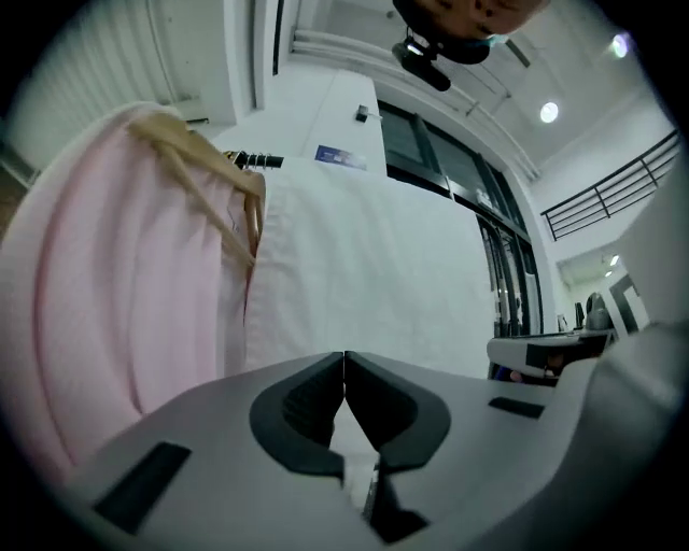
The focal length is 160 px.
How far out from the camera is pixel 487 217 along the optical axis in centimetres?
169.1

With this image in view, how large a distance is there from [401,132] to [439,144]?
0.913m

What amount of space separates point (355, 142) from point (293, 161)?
904 millimetres

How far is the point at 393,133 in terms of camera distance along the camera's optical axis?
191.1cm

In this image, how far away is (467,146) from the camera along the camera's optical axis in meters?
2.366

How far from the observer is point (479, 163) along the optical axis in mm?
2483

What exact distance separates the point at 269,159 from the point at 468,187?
3095mm

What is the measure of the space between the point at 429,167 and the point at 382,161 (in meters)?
1.343

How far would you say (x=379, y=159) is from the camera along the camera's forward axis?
0.929 m

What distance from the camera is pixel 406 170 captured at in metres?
1.348

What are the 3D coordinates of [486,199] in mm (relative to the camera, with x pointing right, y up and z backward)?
(1925, 988, -1656)

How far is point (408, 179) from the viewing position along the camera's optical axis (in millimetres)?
1420

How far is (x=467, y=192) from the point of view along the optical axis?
1.614 metres

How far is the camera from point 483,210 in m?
1.644

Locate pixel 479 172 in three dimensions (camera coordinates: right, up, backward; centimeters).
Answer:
(291.3, 213.9, -252.2)

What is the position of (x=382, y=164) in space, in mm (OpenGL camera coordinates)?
(261, 707, -924)

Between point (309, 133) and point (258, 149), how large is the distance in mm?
339

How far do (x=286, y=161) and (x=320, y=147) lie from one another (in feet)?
2.387
